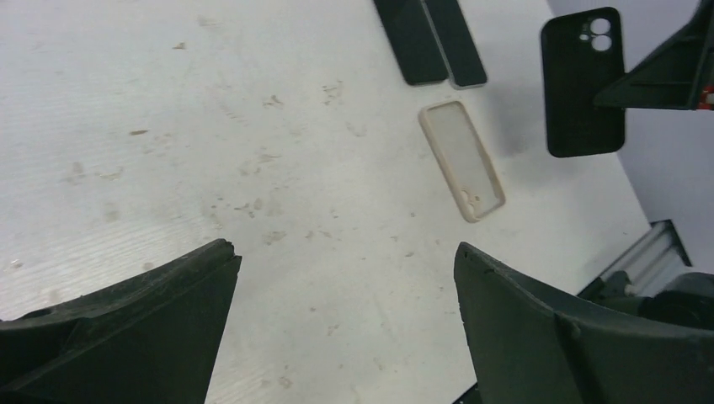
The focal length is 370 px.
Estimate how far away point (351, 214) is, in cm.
36.8
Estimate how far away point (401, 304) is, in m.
0.370
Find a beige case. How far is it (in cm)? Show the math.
Position in the image: (461, 160)
Edge pixels: (437, 104), (488, 214)
Apparent size = √((488 - 437)² + (214 - 104)²) = 121 px
True size ≈ 15.2 cm
Depth = focal length · true size / apparent size = 370 · 15.2 / 121 = 46.5 cm
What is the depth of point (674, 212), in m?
0.643
